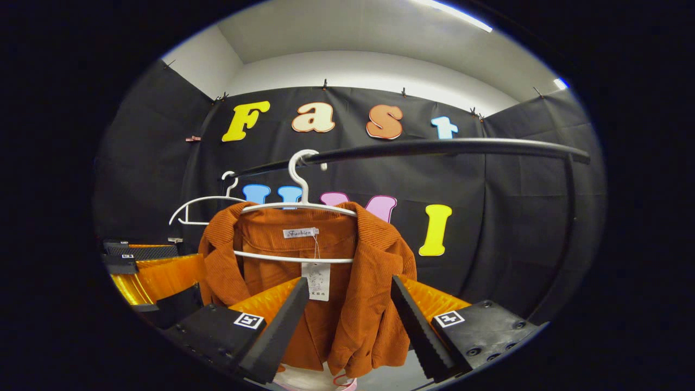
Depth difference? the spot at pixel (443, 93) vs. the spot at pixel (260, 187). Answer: 0.424 meters
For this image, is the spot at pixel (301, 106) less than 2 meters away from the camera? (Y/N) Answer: Y
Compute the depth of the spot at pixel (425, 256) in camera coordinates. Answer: 0.727 meters
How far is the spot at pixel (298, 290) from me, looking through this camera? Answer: 0.115 meters
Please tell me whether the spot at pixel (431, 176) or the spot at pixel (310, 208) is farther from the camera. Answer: The spot at pixel (431, 176)
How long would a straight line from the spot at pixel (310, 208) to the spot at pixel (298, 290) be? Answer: 0.170 meters
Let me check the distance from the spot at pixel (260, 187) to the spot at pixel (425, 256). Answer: 0.859 meters
